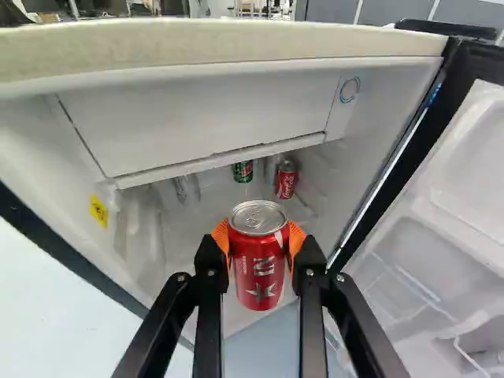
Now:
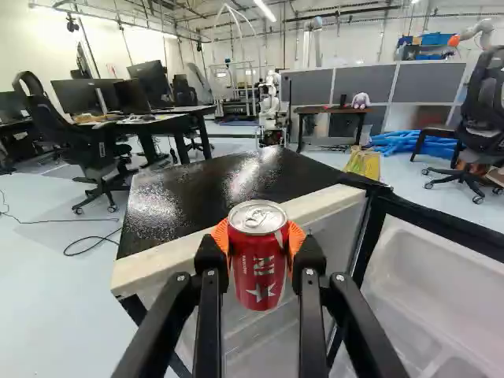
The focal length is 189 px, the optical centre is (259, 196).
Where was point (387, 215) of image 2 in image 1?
[478, 82]
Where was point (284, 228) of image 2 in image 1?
moved
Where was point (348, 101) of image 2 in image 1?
hidden
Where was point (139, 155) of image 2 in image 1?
hidden
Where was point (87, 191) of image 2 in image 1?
hidden
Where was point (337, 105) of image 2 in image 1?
hidden
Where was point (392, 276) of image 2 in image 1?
[450, 191]
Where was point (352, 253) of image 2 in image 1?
[382, 168]
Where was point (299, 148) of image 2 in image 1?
hidden
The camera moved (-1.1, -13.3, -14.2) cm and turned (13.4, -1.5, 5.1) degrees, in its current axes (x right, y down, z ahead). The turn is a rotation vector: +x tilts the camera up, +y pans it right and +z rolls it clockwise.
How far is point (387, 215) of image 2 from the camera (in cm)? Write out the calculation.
In image 1: (478, 82)
Lens distortion: too large to triangulate
Estimated depth ≈ 35.7 cm
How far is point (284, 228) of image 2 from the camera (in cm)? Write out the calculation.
In image 1: it moved, so can't triangulate
Estimated depth ≈ 16.8 cm
